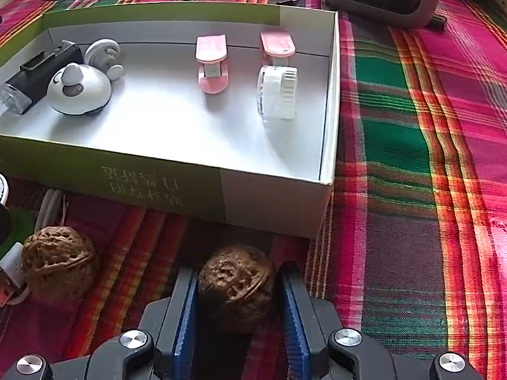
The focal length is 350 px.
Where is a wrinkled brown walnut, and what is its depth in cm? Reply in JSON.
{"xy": [236, 279], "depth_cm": 10.4}
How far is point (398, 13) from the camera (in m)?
0.246
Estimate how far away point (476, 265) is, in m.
0.124
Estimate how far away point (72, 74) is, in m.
0.185
